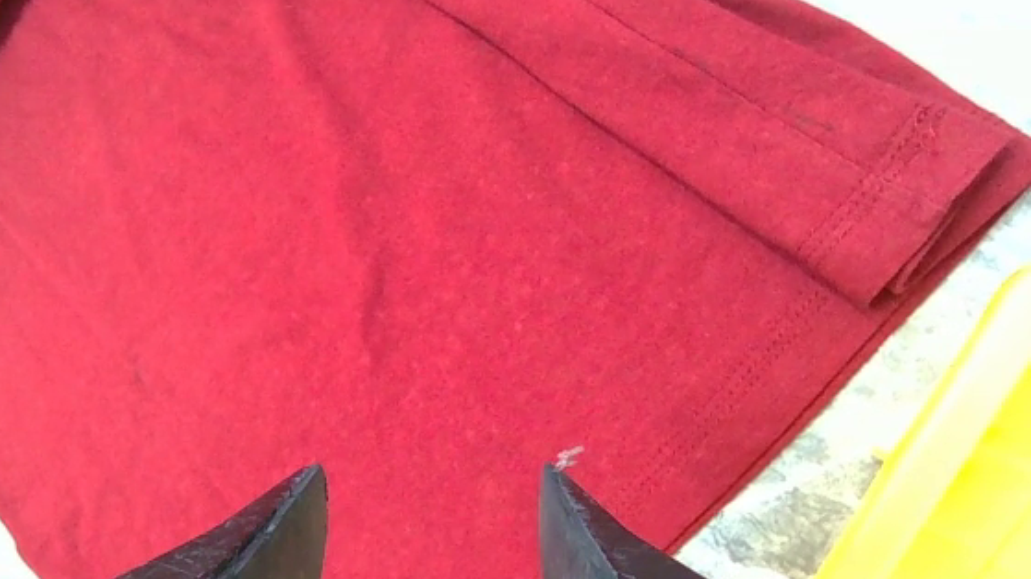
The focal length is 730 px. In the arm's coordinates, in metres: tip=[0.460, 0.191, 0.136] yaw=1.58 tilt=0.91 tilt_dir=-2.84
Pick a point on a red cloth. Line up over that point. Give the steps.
Red cloth: at (426, 224)
Where the gripper would land: (562, 441)
Error right in the picture: about -0.052 m
Error up in the picture: about 0.081 m
Picture right, in the arm's axes = (cos(yaw), sin(yaw)) = (cos(1.58), sin(1.58)) = (-0.009, 1.000)
Picture up, in the arm's axes = (-sin(yaw), cos(yaw)) = (-1.000, -0.009)
Move = error right * picture right + error up * picture up = -0.052 * (-0.009, 1.000) + 0.081 * (-1.000, -0.009) = (-0.081, -0.053) m
Target = tip + move = (0.460, 0.191) + (-0.081, -0.053) = (0.379, 0.138) m
Length of the move = sqrt((-0.081)^2 + (-0.053)^2) = 0.097 m
Lined up already (within 0.02 m)? 0.097 >= 0.02, so no
